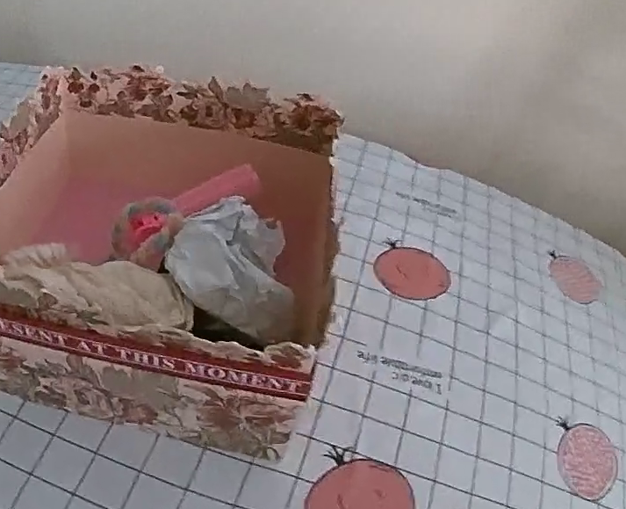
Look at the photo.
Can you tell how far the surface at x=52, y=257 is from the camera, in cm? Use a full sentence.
The surface at x=52, y=257 sits 34.3 centimeters from the camera.
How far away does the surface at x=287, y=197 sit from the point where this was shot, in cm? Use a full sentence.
Looking through the camera, the surface at x=287, y=197 is about 44.4 centimeters away.
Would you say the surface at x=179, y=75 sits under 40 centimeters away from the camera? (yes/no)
No.
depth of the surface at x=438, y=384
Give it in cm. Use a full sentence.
Looking through the camera, the surface at x=438, y=384 is about 38.0 centimeters away.
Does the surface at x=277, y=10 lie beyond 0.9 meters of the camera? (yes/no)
No.
